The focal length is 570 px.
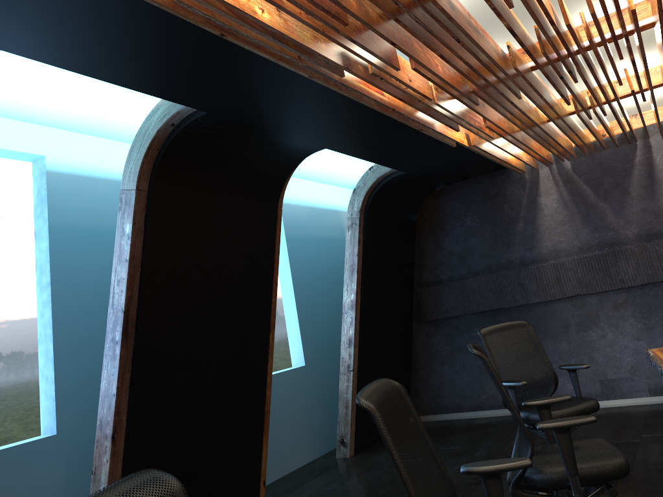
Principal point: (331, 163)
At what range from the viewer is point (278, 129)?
14.9 feet

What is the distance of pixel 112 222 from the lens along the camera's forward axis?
5.27 metres

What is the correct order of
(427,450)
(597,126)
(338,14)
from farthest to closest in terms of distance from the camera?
(597,126)
(338,14)
(427,450)

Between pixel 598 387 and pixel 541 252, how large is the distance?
5.53ft

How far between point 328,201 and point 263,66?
17.8 ft

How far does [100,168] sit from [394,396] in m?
3.98

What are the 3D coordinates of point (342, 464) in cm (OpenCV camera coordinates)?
(12, 330, 622)

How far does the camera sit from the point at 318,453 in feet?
22.3

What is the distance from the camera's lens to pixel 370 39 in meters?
3.24

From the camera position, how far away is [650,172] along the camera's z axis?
6.74 m

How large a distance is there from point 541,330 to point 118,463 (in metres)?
5.22

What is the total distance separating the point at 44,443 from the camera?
420 centimetres

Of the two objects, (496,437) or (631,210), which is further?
(631,210)

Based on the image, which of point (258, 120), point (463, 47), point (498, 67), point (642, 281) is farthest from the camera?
point (642, 281)

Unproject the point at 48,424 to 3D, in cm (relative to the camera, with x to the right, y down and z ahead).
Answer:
(-217, 200, 436)

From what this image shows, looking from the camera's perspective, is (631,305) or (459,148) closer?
(459,148)

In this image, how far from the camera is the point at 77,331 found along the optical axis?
4.67 metres

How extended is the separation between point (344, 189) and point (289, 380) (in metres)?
3.39

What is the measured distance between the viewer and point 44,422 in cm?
438

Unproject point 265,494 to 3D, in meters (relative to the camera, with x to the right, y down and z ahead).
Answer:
(-0.65, 3.27, 5.60)

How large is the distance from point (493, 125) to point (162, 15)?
3.45m

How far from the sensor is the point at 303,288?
24.6 ft

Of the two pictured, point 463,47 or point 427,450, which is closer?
point 427,450
